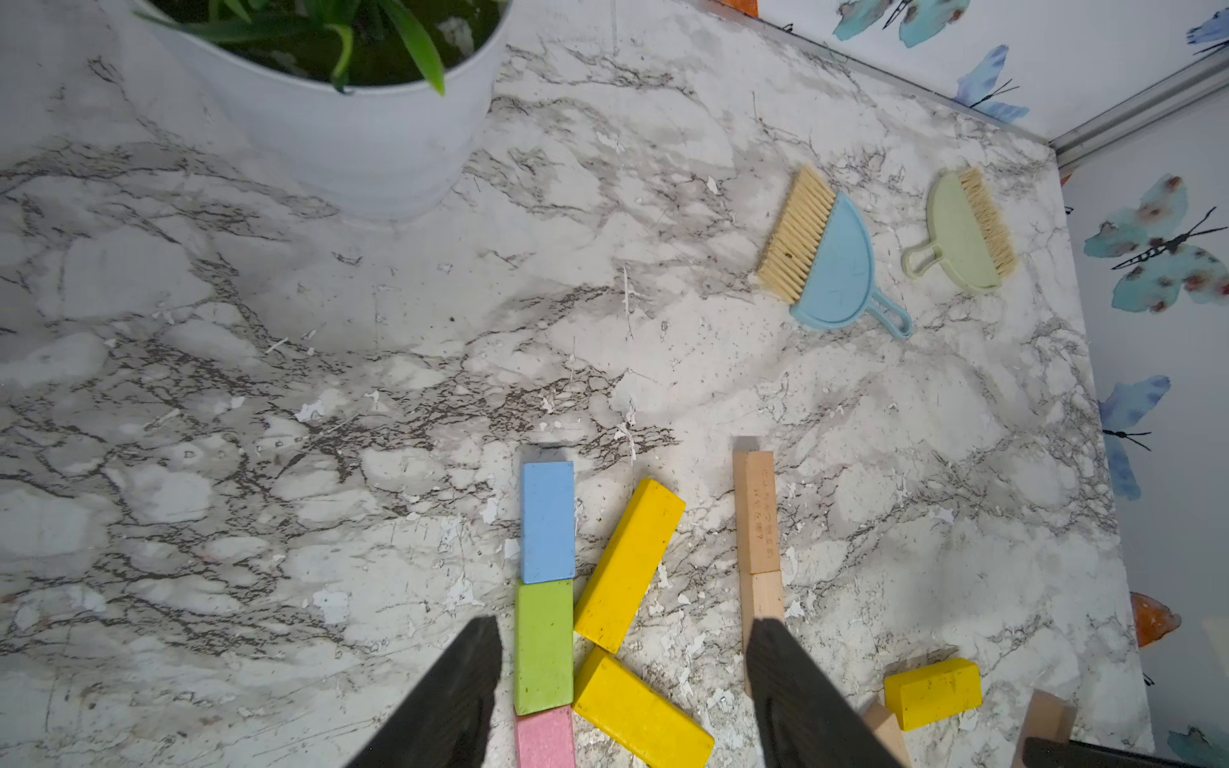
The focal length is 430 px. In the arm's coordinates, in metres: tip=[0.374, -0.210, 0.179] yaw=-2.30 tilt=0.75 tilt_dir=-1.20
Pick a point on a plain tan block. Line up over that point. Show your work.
Plain tan block: pixel (753, 465)
Going straight down, the gripper lands at: (508, 541)
Offset right in the image ≈ 0.158 m
Offset up in the image ≈ 0.041 m
Image right, in the arm's axes = (cos(yaw), sin(yaw)) = (cos(-2.30), sin(-2.30)) = (-0.666, -0.746)
Image up, in the arm's axes = (-sin(yaw), cos(yaw)) = (0.746, -0.666)
Move = offset right × image right + offset up × image up = 0.158 × (-0.666, -0.746) + 0.041 × (0.746, -0.666) = (-0.075, -0.145) m
Target = tip + move = (0.374, -0.210) + (-0.075, -0.145) = (0.299, -0.355) m
Length of the move = √((-0.075)² + (-0.145)²) = 0.163 m
Lined up before moving (within 0.02 m)? 0.163 ≥ 0.02, so no
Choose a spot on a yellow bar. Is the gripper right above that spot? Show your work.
Yellow bar: pixel (936, 692)
Going straight down, the gripper lands at: (508, 541)
Offset right in the image ≈ 0.321 m
Offset up in the image ≈ -0.119 m
Image right, in the arm's axes = (cos(yaw), sin(yaw)) = (cos(-2.30), sin(-2.30)) = (-0.666, -0.746)
Image up, in the arm's axes = (-sin(yaw), cos(yaw)) = (0.746, -0.666)
Move = offset right × image right + offset up × image up = 0.321 × (-0.666, -0.746) + (-0.119) × (0.746, -0.666) = (-0.303, -0.160) m
Target = tip + move = (0.374, -0.210) + (-0.303, -0.160) = (0.071, -0.370) m
Length of the move = √((-0.303)² + (-0.160)²) = 0.343 m
Lined up (within 0.02 m)? 0.343 ≥ 0.02, so no
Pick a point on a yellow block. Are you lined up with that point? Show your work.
Yellow block: pixel (621, 580)
Going straight down, the gripper lands at: (508, 541)
Offset right in the image ≈ 0.062 m
Offset up in the image ≈ -0.021 m
Image right, in the arm's axes = (cos(yaw), sin(yaw)) = (cos(-2.30), sin(-2.30)) = (-0.666, -0.746)
Image up, in the arm's axes = (-sin(yaw), cos(yaw)) = (0.746, -0.666)
Move = offset right × image right + offset up × image up = 0.062 × (-0.666, -0.746) + (-0.021) × (0.746, -0.666) = (-0.057, -0.032) m
Target = tip + move = (0.374, -0.210) + (-0.057, -0.032) = (0.317, -0.242) m
Length of the move = √((-0.057)² + (-0.032)²) = 0.065 m
Lined up (within 0.02 m)? 0.065 ≥ 0.02, so no
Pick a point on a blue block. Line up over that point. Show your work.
Blue block: pixel (548, 481)
Going straight down, the gripper lands at: (508, 541)
Offset right in the image ≈ 0.018 m
Offset up in the image ≈ 0.031 m
Image right, in the arm's axes = (cos(yaw), sin(yaw)) = (cos(-2.30), sin(-2.30)) = (-0.666, -0.746)
Image up, in the arm's axes = (-sin(yaw), cos(yaw)) = (0.746, -0.666)
Move = offset right × image right + offset up × image up = 0.018 × (-0.666, -0.746) + 0.031 × (0.746, -0.666) = (0.011, -0.034) m
Target = tip + move = (0.374, -0.210) + (0.011, -0.034) = (0.385, -0.244) m
Length of the move = √(0.011² + (-0.034)²) = 0.036 m
Lined up before moving (within 0.02 m)? 0.036 ≥ 0.02, so no
